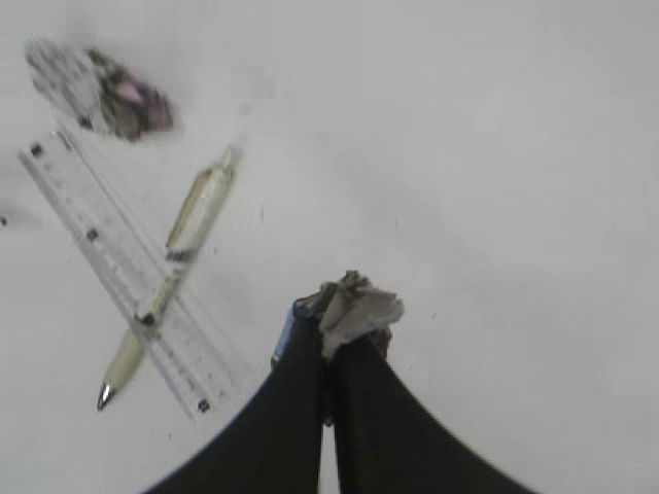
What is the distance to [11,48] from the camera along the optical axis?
249mm

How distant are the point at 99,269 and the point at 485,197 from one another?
200 mm

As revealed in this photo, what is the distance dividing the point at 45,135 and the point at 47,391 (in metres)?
0.137

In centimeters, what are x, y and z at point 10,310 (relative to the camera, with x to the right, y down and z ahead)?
(-17.0, 4.4, 27.0)

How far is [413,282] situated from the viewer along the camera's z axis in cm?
25.9

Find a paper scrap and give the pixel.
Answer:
[355,305]

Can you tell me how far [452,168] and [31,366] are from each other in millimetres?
245

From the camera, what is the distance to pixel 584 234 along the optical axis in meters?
0.252

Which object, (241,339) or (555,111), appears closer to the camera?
(555,111)

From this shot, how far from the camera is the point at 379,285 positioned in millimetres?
260

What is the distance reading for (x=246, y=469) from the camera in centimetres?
6.4

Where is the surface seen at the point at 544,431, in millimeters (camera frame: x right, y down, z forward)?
(112, 108, 268)

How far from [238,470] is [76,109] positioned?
23.2 centimetres

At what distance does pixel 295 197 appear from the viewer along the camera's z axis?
25.5cm

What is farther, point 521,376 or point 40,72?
point 521,376

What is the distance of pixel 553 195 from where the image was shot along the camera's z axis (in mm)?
250

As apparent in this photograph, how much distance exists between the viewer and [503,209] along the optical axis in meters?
0.252
